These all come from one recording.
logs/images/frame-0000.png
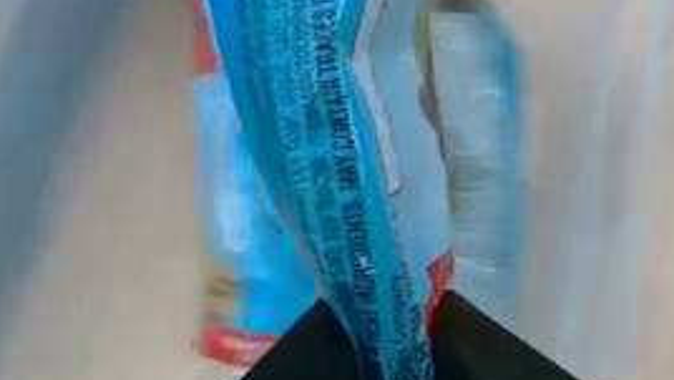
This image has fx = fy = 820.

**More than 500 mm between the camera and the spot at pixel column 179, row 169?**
Nope

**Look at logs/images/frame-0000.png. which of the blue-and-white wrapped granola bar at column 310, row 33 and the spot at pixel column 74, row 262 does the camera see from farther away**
The spot at pixel column 74, row 262

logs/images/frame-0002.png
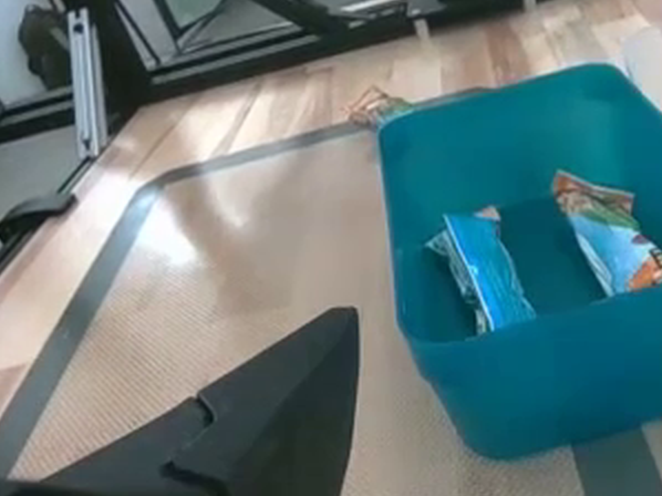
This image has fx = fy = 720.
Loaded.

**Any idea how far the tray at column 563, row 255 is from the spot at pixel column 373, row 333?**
100 mm

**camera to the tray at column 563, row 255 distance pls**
343 mm

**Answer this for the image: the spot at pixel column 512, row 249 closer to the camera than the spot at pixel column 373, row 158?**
Yep

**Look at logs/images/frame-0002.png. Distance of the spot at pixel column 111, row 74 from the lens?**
757 mm

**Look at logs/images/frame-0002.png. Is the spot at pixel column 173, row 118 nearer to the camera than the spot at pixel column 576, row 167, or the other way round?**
The spot at pixel column 576, row 167

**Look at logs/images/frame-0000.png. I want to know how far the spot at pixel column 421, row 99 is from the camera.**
92 mm

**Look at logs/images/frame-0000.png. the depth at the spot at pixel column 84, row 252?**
238 mm

